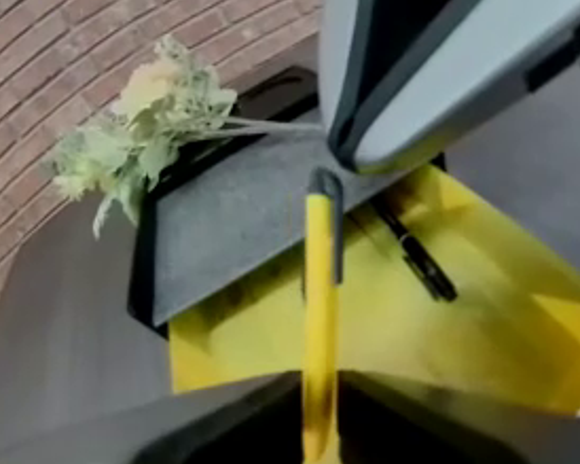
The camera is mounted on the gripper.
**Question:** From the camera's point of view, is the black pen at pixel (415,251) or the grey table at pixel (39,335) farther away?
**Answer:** Farther: the grey table

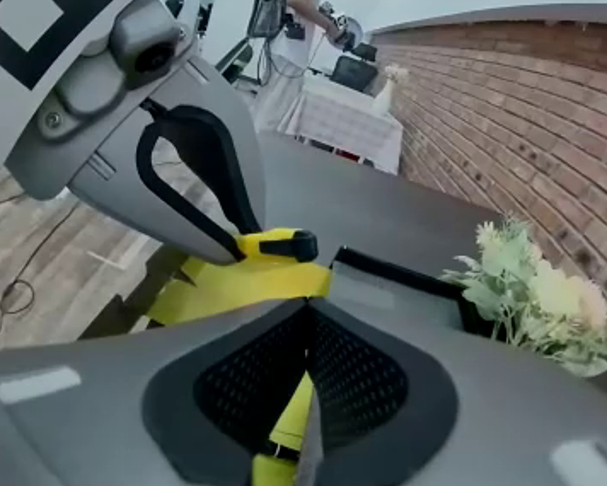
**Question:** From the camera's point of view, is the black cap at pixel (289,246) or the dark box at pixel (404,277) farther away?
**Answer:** Farther: the dark box

